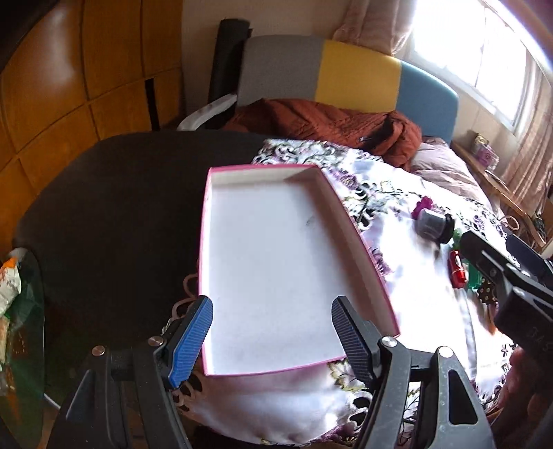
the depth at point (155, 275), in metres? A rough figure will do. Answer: approximately 0.23 metres
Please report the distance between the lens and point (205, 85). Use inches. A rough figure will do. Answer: approximately 42 inches
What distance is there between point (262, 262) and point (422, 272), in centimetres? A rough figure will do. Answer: approximately 24 centimetres
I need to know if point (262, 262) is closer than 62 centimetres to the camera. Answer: yes
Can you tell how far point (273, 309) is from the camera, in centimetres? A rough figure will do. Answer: approximately 21 centimetres
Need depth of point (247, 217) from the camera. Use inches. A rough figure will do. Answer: approximately 12 inches
